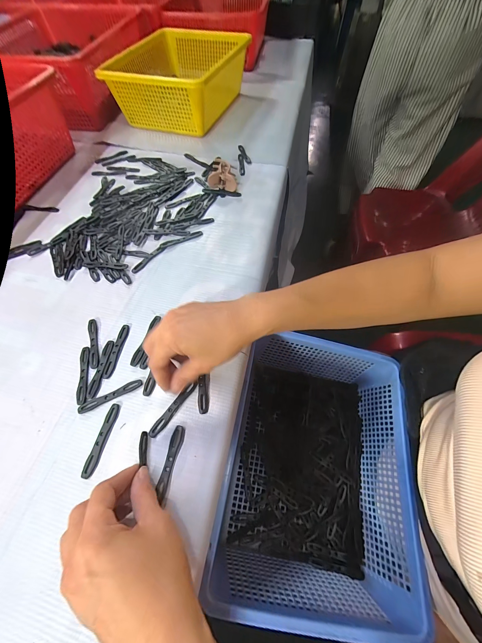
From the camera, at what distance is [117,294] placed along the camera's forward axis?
348 millimetres

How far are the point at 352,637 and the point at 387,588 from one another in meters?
0.081

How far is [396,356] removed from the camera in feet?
1.298

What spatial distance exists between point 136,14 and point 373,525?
1162mm

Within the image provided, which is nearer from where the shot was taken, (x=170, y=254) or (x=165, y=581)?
(x=165, y=581)

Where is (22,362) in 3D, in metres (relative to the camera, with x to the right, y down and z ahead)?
(-0.260, 0.048, 0.300)

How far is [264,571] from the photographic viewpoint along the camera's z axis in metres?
0.295

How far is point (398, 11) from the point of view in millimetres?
739

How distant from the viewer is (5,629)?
192 mm

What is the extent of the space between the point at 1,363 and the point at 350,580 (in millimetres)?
501

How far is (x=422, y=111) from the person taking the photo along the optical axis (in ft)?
2.773

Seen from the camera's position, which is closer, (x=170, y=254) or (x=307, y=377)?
(x=170, y=254)

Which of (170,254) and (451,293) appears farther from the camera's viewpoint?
(170,254)

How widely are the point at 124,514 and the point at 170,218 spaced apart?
0.394 meters

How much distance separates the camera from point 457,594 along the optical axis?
0.244 m

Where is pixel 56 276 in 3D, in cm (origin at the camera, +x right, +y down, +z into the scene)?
(-26.7, -6.5, 36.5)

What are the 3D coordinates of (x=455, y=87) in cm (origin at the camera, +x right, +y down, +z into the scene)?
(66.2, -72.1, 77.7)

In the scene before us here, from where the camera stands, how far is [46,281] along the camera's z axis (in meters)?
0.361

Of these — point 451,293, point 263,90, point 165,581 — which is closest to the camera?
point 165,581

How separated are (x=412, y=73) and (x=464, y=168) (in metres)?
0.355

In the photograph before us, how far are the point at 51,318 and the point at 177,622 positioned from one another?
1.085 ft

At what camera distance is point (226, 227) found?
1.335 feet

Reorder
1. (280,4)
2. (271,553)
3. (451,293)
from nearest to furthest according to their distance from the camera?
(451,293)
(271,553)
(280,4)
